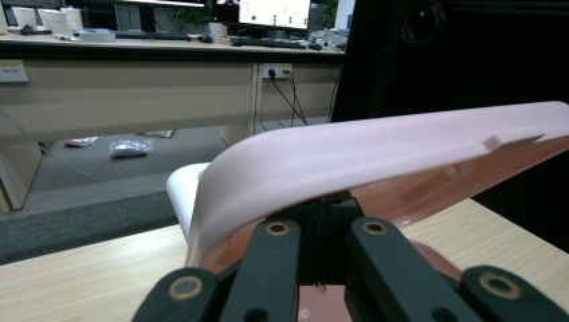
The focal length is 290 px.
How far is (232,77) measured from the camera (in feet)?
4.89

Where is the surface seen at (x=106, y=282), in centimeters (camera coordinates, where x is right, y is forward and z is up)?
(-21.0, 34.2, -14.3)

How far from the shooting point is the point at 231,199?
0.267 feet

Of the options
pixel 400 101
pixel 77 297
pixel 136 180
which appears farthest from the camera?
pixel 136 180

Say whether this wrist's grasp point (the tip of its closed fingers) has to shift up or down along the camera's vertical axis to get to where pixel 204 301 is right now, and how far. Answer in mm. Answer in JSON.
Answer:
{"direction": "down", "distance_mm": 18}

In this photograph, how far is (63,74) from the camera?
1174mm

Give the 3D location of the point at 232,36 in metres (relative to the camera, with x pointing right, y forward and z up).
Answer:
(-0.268, 1.515, 0.650)

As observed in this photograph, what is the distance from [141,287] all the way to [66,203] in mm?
1374

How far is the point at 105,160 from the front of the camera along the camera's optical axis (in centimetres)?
178.7

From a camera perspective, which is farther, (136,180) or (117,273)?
(136,180)

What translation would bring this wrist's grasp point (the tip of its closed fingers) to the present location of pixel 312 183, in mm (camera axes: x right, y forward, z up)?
(-2, -37, 2)

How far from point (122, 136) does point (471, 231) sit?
7.169ft

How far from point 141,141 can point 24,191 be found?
0.74m

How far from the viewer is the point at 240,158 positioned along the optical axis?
0.08 metres

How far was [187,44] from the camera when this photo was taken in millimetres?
1218

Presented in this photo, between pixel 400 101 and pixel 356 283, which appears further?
pixel 400 101

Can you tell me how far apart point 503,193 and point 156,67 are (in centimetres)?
145.9

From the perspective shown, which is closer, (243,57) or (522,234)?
(522,234)

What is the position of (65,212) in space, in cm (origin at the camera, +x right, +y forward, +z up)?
(-101.4, 133.5, -23.7)

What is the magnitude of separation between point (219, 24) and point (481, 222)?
1421 millimetres

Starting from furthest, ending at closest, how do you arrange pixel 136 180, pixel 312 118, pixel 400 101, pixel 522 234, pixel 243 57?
1. pixel 312 118
2. pixel 136 180
3. pixel 400 101
4. pixel 243 57
5. pixel 522 234

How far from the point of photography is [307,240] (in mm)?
82

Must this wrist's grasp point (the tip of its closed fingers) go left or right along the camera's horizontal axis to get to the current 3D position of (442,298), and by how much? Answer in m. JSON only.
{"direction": "right", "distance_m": 0.017}

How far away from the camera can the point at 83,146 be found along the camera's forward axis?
1903 millimetres

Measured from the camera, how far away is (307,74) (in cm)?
165.7

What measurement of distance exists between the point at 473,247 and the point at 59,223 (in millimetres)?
1526

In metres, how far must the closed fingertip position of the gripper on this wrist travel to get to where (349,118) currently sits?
1.46
